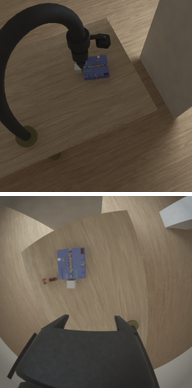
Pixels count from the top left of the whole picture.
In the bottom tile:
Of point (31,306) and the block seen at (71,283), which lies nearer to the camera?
block seen at (71,283)
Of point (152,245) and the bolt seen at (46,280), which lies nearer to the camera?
bolt seen at (46,280)
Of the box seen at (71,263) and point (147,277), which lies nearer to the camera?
box seen at (71,263)
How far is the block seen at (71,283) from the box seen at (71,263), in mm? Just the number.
79
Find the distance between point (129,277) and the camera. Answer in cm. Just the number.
36.5
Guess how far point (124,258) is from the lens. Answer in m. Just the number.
0.338
